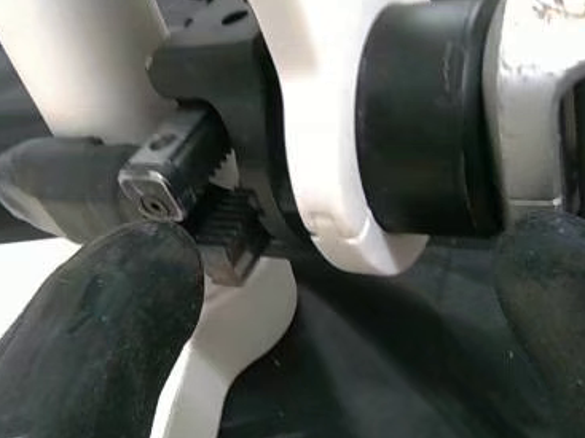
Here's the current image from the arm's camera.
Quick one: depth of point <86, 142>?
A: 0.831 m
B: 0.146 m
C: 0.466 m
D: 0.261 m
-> B: 0.146 m
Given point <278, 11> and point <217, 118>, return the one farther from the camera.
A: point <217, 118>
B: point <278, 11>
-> A: point <217, 118>
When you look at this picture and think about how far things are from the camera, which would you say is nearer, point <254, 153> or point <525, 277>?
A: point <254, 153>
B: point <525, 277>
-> B: point <525, 277>
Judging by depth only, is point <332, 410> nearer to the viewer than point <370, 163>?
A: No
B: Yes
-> A: No
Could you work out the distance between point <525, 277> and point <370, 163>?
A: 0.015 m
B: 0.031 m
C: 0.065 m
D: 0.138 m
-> B: 0.031 m
